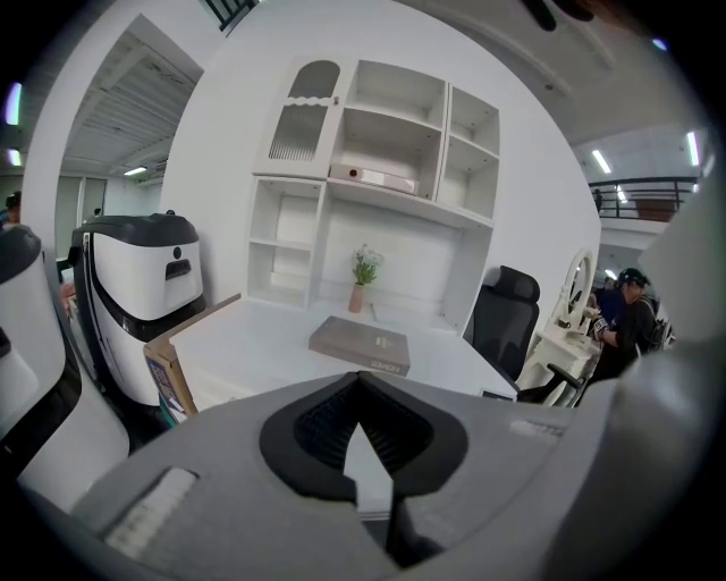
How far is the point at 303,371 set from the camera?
0.364m

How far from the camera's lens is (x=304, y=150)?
0.510 metres

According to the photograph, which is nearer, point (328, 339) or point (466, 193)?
point (328, 339)

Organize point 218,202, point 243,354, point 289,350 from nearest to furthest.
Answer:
point 243,354 → point 289,350 → point 218,202

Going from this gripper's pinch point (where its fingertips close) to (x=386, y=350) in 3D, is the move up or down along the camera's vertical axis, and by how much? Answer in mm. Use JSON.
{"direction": "down", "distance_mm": 121}

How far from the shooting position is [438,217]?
72.4 cm

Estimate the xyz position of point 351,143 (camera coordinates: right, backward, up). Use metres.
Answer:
(-0.056, -0.708, 0.725)

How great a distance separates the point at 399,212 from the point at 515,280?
2.611 feet

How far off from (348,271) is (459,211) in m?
0.586

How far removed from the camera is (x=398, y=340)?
520mm

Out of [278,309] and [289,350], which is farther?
[278,309]

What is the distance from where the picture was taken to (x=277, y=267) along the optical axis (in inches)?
34.21

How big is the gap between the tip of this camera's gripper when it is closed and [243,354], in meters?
0.410

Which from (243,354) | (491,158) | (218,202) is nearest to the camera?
(243,354)

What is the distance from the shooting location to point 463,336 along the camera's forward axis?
92.3 cm

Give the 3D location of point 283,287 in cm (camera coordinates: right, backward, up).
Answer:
(-41.7, -85.3, 0.1)

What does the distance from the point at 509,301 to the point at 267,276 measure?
4.555ft

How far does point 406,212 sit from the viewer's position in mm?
790

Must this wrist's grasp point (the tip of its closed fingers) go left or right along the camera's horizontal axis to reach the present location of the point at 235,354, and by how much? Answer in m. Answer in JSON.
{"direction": "left", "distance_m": 0.322}

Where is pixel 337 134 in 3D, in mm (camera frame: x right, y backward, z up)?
(-92, -508, 572)

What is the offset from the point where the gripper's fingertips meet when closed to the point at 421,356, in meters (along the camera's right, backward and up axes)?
(0.185, -0.411, -0.173)

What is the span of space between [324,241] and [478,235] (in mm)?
729

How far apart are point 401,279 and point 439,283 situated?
0.228m

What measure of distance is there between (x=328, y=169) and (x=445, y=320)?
0.891 meters

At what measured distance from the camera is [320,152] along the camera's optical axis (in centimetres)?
50.7

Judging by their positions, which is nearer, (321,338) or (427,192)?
(321,338)

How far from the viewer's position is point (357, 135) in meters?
0.654
